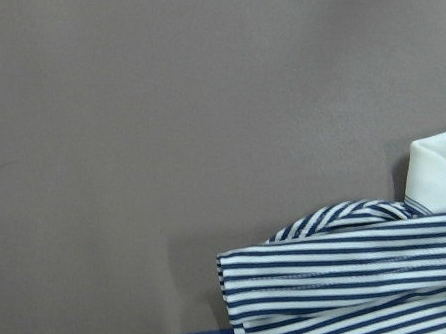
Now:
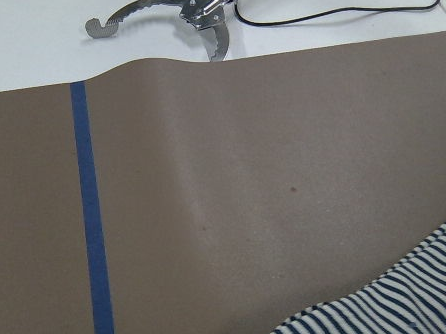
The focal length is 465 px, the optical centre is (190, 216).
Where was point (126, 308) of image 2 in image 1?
out of view
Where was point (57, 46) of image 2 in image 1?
out of view
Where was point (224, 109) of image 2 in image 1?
out of view
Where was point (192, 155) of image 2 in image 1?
out of view
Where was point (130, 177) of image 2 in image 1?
out of view
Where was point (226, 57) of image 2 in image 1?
out of view
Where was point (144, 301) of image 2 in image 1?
out of view
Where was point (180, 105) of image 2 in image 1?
out of view
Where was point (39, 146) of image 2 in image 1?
out of view
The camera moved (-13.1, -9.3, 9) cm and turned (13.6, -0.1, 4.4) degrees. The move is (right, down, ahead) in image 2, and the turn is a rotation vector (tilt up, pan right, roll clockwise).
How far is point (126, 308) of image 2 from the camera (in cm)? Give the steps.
In image 1: out of view, so can't triangulate
Depth: about 24.5 cm
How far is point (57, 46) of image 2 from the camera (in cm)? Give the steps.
In image 1: out of view, so can't triangulate
Depth: about 49.7 cm
